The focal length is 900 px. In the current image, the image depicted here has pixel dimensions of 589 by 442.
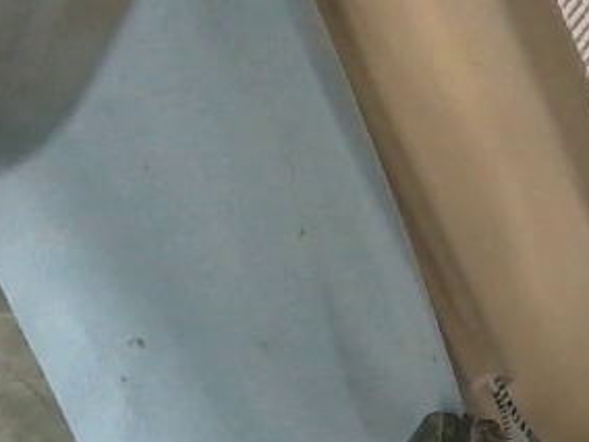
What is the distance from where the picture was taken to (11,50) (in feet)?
0.543

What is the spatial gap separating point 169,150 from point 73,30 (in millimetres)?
25

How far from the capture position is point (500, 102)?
149 mm

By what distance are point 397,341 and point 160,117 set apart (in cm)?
5.6

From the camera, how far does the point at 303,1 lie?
17.0 cm

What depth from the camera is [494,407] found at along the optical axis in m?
0.161

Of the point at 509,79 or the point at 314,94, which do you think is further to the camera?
the point at 314,94

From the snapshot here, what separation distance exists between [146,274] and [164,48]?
0.040 metres

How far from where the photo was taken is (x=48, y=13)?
0.167 m

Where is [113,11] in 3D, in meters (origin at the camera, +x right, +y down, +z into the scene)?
(-0.030, -0.035, 0.171)

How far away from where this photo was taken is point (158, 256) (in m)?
0.163

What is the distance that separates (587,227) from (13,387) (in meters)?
0.098

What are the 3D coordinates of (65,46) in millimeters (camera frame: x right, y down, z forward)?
(-37, -29, 168)

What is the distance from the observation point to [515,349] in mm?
157

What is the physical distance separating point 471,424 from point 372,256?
0.040 meters

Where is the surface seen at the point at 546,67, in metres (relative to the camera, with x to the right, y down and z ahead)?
(0.037, -0.023, 0.130)

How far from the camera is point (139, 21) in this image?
171 mm

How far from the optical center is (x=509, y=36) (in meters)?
0.142

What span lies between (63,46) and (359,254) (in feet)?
0.198
